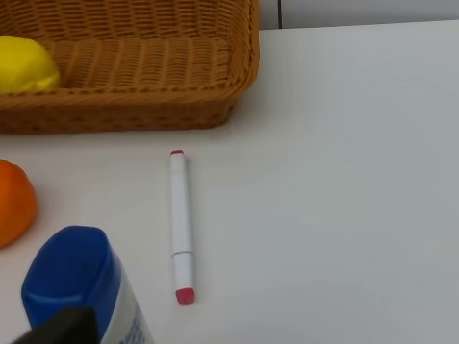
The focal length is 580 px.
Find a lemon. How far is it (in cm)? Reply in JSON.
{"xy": [24, 66], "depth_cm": 52.2}
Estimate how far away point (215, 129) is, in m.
0.542
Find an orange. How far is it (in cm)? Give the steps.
Location: (13, 191)
Opposite edges: (15, 165), (15, 239)
Span in the image = 239 - 165 = 74 px
True span ≈ 5.6 cm
Distance from the camera = focal length · true span / span in the image = 580 · 5.6 / 74 = 43.9 cm
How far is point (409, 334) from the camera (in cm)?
40.2
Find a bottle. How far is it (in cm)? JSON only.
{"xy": [75, 269], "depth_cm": 25.0}
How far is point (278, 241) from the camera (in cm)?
45.4
